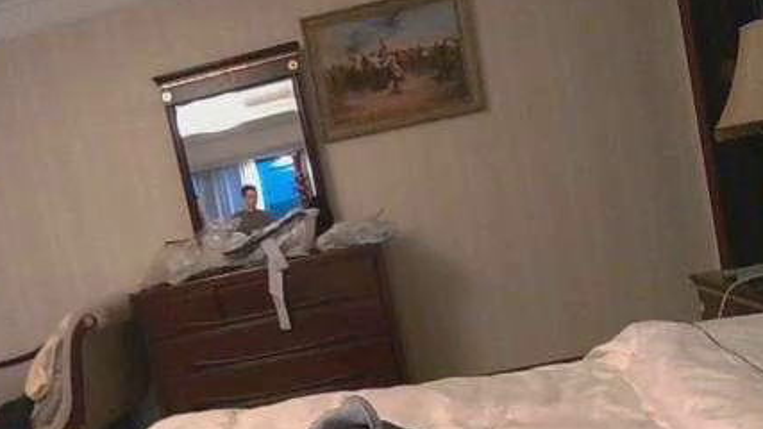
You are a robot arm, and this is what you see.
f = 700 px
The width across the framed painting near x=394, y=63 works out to 0.81 metres.
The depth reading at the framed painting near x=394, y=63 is 3.47 metres.
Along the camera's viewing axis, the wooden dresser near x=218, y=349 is 3.21 metres out.
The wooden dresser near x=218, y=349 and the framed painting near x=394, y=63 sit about 1.64 metres from each other.
